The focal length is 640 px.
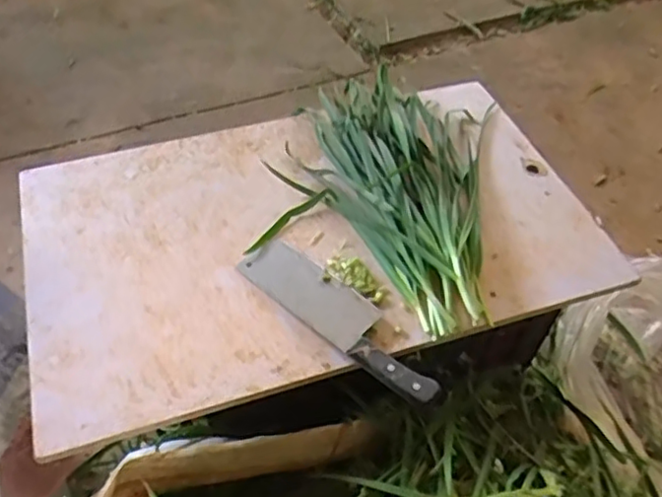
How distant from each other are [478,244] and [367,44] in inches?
44.96

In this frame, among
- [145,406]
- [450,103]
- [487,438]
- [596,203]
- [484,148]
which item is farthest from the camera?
[596,203]

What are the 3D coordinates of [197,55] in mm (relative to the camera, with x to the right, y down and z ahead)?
(-343, -495, 1638)

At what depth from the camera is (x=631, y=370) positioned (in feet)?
3.492

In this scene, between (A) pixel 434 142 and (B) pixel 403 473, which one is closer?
(B) pixel 403 473

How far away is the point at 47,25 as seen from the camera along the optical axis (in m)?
1.717

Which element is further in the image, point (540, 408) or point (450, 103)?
point (450, 103)

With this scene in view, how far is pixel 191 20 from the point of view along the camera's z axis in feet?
5.729

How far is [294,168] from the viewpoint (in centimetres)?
86.3

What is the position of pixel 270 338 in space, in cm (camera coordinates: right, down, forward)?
(-6.4, 9.6, 67.6)

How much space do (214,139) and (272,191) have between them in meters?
0.141

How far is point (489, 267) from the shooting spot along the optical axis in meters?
0.760

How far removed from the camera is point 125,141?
54.18 inches

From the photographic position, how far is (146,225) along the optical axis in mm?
787

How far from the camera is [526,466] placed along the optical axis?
2.243ft

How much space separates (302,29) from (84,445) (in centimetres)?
143.0

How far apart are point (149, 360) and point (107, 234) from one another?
0.647 feet

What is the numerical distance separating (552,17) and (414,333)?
1699 mm

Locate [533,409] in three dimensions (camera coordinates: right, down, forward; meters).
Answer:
(0.274, 0.218, 0.864)

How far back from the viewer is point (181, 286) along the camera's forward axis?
2.374 feet

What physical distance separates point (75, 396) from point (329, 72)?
117.7cm

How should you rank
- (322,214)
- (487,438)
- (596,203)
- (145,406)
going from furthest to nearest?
(596,203) > (322,214) > (487,438) > (145,406)
